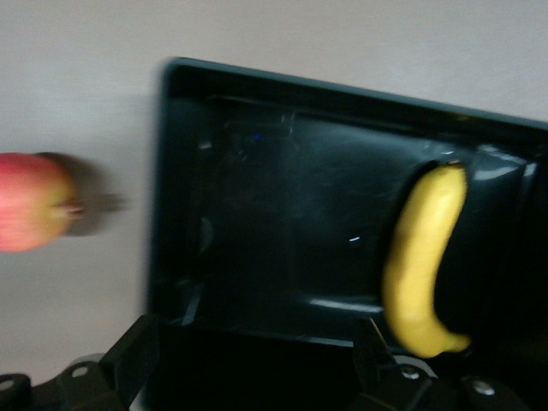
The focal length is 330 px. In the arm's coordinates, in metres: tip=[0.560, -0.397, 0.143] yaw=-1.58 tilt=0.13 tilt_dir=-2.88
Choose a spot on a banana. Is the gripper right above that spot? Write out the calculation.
Banana: pixel (424, 258)
Spot straight below the gripper: (259, 241)
Gap right in the picture ≈ 0.137 m
Gap up in the picture ≈ -0.006 m
Picture right, in the arm's axes = (cos(yaw), sin(yaw)) = (cos(-1.58), sin(-1.58)) = (-0.009, -1.000)
Picture up, in the arm's axes = (-sin(yaw), cos(yaw)) = (1.000, -0.009)
Move = gap right * picture right + gap up * picture up = 0.137 * (-0.009, -1.000) + (-0.006) * (1.000, -0.009) = (-0.007, -0.137) m
Target = tip + move = (0.560, -0.397) + (-0.007, -0.137) = (0.553, -0.534) m
Distance to move = sqrt((-0.007)^2 + (-0.137)^2) = 0.137 m
Lined up (within 0.02 m)? 0.137 >= 0.02, so no
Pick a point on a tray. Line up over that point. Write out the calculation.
Tray: pixel (163, 171)
Spot straight below the gripper: (259, 241)
Gap right in the picture ≈ -0.055 m
Gap up in the picture ≈ 0.075 m
Picture right, in the arm's axes = (cos(yaw), sin(yaw)) = (cos(-1.58), sin(-1.58)) = (-0.009, -1.000)
Picture up, in the arm's axes = (-sin(yaw), cos(yaw)) = (1.000, -0.009)
Move = gap right * picture right + gap up * picture up = -0.055 * (-0.009, -1.000) + 0.075 * (1.000, -0.009) = (0.075, 0.054) m
Target = tip + move = (0.560, -0.397) + (0.075, 0.054) = (0.635, -0.343) m
Distance to move = sqrt(0.075^2 + 0.054^2) = 0.092 m
Lined up already (within 0.02 m)? 0.092 >= 0.02, so no
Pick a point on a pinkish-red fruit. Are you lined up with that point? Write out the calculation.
Pinkish-red fruit: pixel (30, 215)
Spot straight below the gripper: (259, 241)
Gap right in the picture ≈ -0.162 m
Gap up in the picture ≈ 0.045 m
Picture right, in the arm's axes = (cos(yaw), sin(yaw)) = (cos(-1.58), sin(-1.58)) = (-0.009, -1.000)
Picture up, in the arm's axes = (-sin(yaw), cos(yaw)) = (1.000, -0.009)
Move = gap right * picture right + gap up * picture up = -0.162 * (-0.009, -1.000) + 0.045 * (1.000, -0.009) = (0.046, 0.162) m
Target = tip + move = (0.560, -0.397) + (0.046, 0.162) = (0.606, -0.235) m
Distance to move = sqrt(0.046^2 + 0.162^2) = 0.168 m
Lined up (within 0.02 m)? 0.168 >= 0.02, so no
